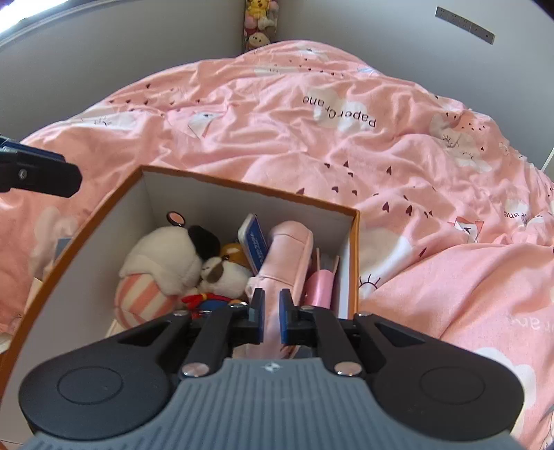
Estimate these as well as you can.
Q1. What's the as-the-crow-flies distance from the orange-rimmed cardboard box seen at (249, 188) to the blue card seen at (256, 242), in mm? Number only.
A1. 47

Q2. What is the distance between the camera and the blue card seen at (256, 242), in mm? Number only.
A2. 223

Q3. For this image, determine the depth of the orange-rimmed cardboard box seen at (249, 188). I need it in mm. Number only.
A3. 226

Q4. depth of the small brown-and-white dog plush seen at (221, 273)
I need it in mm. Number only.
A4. 227

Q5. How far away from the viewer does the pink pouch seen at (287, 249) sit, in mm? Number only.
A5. 213

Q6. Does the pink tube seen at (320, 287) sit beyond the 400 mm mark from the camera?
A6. nope

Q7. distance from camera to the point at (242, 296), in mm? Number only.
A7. 222

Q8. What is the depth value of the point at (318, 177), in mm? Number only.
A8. 342

